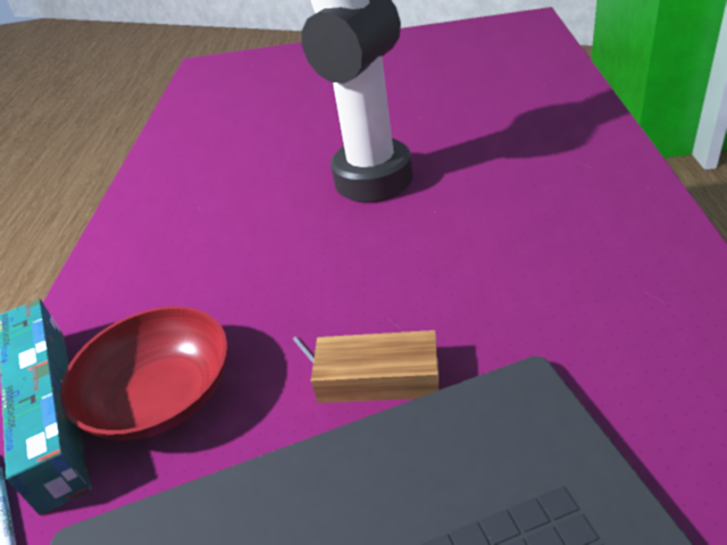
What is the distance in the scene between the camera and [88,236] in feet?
2.246

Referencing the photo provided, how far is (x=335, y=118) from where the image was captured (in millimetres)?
822

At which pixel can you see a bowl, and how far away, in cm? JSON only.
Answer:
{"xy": [144, 374], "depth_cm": 50.6}

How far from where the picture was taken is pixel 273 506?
0.391 m

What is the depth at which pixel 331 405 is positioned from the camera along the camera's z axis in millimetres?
460

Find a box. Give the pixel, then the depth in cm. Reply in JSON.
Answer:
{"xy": [38, 411], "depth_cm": 43.3}

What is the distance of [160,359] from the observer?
1.693ft

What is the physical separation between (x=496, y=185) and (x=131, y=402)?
40.8 centimetres

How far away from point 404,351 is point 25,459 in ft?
0.860

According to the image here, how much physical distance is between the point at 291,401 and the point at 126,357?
0.150 meters

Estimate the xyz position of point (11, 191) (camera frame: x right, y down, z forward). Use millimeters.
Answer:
(-1412, -326, 2503)

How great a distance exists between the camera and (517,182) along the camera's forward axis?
650 millimetres

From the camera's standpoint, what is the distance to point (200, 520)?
0.390 m

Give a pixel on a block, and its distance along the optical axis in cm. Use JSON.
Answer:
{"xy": [375, 367], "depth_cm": 44.9}

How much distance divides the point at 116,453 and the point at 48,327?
134 millimetres

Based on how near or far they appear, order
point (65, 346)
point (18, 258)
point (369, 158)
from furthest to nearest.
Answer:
point (18, 258), point (369, 158), point (65, 346)

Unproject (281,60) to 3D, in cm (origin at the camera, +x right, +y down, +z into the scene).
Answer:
(-13.4, -34.4, 101.0)

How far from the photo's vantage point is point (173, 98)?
0.953m

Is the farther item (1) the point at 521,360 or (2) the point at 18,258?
(2) the point at 18,258

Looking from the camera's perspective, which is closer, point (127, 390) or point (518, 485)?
point (518, 485)
